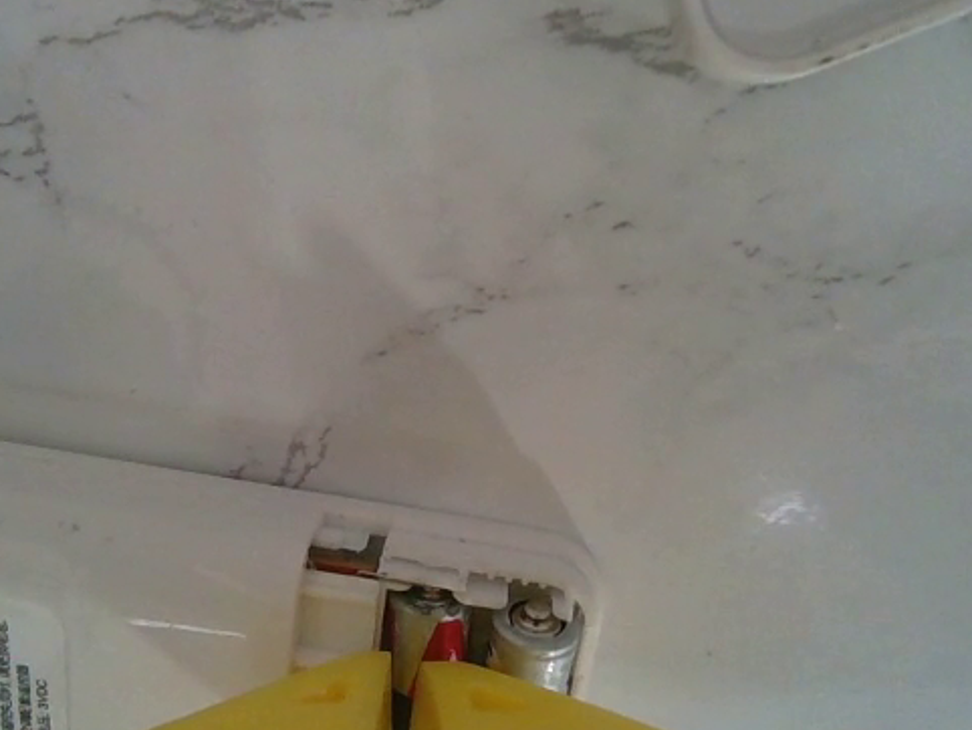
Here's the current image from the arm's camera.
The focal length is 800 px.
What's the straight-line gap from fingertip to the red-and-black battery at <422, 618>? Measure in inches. That's about 0.5 inches.
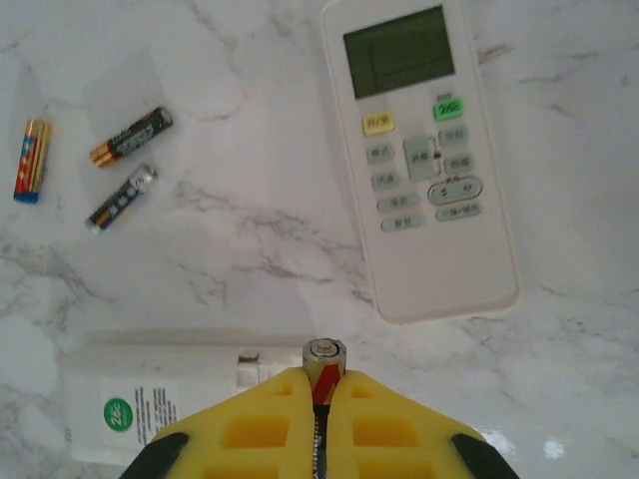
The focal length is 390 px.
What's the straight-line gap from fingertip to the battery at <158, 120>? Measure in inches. That's about 5.8 inches.
